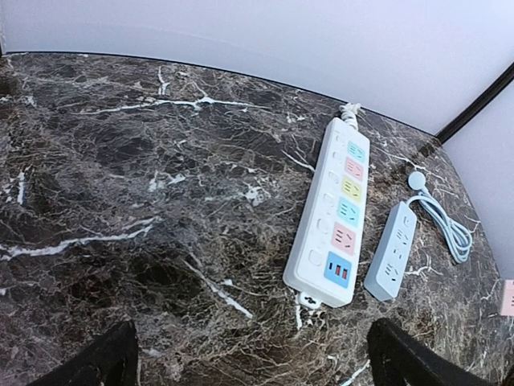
My fingers vs the white power strip located at (322,265): how far apart, left to right (centimetres)? Roughly is fine. right 7
How far ahead along the tool axis is the white power strip located at (322,265) from the TCP (centimetres)? Roughly is fine. Number only. 16
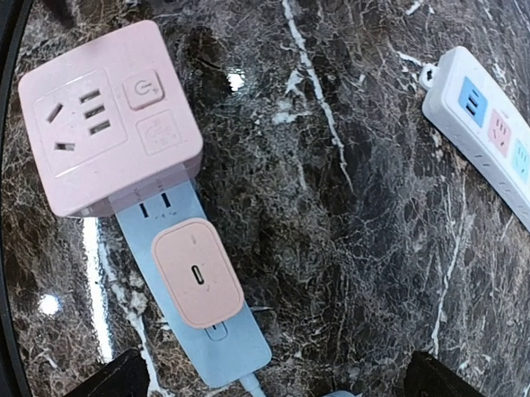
My fingers vs the long white power strip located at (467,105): how far apart, left to right (centimetres)? Roughly is fine. right 15
How far ahead along the tool axis is the pink socket cube located at (116,138) from the TCP (centimetres)? Roughly is fine. Number only. 3
